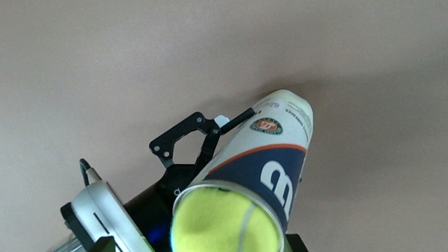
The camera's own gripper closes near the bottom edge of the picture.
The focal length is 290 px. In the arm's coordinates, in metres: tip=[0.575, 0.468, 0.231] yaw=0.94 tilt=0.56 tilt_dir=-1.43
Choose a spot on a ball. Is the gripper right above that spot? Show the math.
Ball: at (225, 241)
Where the gripper would land: (203, 235)
Error right in the picture ≈ 0.013 m
Error up in the picture ≈ -0.003 m
Picture right, in the arm's axes = (cos(yaw), sin(yaw)) = (cos(0.94), sin(0.94)) = (0.590, 0.808)
Picture up, in the arm's axes = (-sin(yaw), cos(yaw)) = (-0.808, 0.590)
Move = error right * picture right + error up * picture up = 0.013 * (0.590, 0.808) + (-0.003) * (-0.808, 0.590) = (0.010, 0.009) m
Goal = tip + move = (0.575, 0.468) + (0.010, 0.009) = (0.585, 0.477) m
Distance to move = sqrt(0.010^2 + 0.009^2) = 0.013 m
Lined up (within 0.02 m)? 0.013 < 0.02, so yes
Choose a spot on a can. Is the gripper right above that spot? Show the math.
Can: at (266, 168)
Where the gripper would land: (203, 235)
Error right in the picture ≈ 0.021 m
Error up in the picture ≈ 0.017 m
Picture right, in the arm's axes = (cos(yaw), sin(yaw)) = (cos(0.94), sin(0.94)) = (0.590, 0.808)
Picture up, in the arm's axes = (-sin(yaw), cos(yaw)) = (-0.808, 0.590)
Move = error right * picture right + error up * picture up = 0.021 * (0.590, 0.808) + 0.017 * (-0.808, 0.590) = (-0.001, 0.027) m
Goal = tip + move = (0.575, 0.468) + (-0.001, 0.027) = (0.574, 0.495) m
Distance to move = sqrt((-0.001)^2 + 0.027^2) = 0.027 m
Lined up (within 0.02 m)? 0.027 >= 0.02, so no
